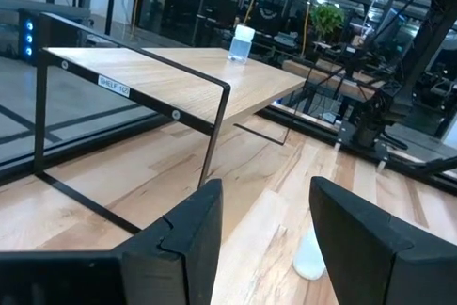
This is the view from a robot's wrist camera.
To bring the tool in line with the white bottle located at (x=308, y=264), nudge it right.
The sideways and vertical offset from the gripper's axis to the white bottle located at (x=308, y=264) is 6.4 cm right and 17.8 cm down.
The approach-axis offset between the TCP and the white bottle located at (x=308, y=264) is 15.9 cm.
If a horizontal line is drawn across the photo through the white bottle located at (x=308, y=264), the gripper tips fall above it.
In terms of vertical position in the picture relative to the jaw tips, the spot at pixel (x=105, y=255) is further down.
